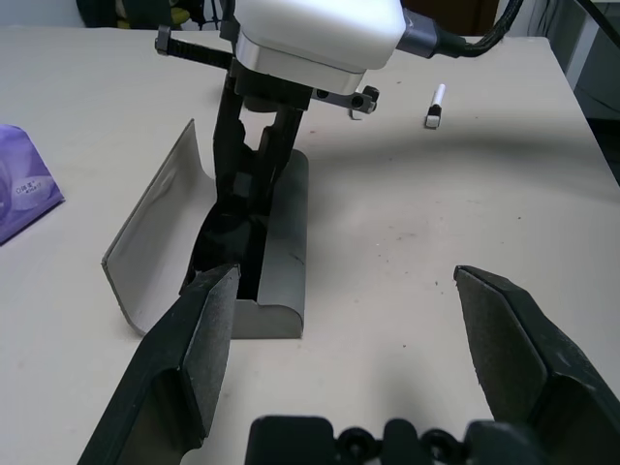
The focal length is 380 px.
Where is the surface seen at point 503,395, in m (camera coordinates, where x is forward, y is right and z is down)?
(0.087, 0.045, 0.037)

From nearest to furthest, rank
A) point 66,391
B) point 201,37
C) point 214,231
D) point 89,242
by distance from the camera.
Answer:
point 66,391
point 214,231
point 89,242
point 201,37

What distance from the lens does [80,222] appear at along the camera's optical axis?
27.3 cm

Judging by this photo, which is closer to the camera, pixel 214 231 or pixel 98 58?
pixel 214 231

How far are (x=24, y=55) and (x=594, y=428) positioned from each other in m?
0.929

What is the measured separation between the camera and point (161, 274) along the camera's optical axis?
21.5 centimetres

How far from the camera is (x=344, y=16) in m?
0.112

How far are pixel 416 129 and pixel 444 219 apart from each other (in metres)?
0.142

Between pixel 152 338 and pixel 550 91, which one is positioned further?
pixel 550 91

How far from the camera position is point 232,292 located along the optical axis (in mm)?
115

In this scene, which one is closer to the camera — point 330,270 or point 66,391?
point 66,391

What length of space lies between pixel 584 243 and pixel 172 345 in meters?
0.241

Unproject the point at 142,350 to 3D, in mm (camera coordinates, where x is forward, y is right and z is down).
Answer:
(79, -35, 24)

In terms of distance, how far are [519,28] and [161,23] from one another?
1.560 meters

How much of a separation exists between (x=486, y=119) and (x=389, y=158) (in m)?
0.126

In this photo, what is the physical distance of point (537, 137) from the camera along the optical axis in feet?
1.092

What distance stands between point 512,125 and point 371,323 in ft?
0.895

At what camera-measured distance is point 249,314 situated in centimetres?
17.7

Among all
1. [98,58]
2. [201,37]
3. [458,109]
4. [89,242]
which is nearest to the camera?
[89,242]

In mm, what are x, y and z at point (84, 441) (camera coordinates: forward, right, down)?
(153, -92, 84)

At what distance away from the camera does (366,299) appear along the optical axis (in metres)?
0.201

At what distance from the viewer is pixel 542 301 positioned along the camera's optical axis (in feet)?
0.631

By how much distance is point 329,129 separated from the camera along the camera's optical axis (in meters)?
0.371
